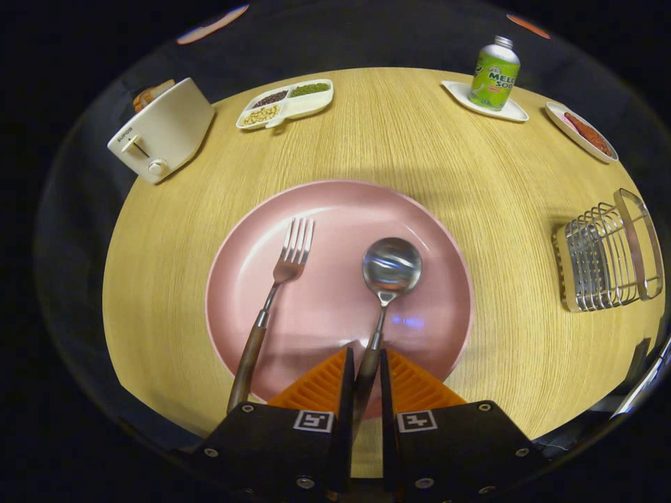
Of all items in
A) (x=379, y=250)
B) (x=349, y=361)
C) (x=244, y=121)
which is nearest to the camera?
(x=349, y=361)

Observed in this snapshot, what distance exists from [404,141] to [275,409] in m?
0.30

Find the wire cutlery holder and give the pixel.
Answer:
[607, 255]

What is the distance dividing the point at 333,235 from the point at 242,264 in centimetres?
9.0

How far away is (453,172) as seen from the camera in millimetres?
211

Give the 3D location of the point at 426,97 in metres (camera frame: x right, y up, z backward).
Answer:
(0.135, 0.300, -0.275)

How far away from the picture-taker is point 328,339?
173mm

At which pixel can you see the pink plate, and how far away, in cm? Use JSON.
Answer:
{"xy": [335, 307], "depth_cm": 18.1}

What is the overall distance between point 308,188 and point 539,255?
23.3 cm

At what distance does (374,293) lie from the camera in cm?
16.4

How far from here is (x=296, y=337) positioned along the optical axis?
0.18m

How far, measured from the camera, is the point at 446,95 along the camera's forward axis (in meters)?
0.27

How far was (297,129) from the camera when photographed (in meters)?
0.29

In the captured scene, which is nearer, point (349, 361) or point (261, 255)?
point (349, 361)

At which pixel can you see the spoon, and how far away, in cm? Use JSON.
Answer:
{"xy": [388, 278], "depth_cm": 15.9}

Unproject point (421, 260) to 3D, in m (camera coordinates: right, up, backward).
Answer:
(0.065, -0.008, -0.164)

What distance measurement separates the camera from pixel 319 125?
28.2 cm

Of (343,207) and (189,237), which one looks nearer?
(343,207)

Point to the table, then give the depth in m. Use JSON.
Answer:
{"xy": [405, 140], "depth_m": 0.241}

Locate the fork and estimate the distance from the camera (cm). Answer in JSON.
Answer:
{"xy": [290, 267], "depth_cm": 19.6}

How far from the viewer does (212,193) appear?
27.1 cm

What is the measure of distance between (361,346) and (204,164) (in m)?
0.37
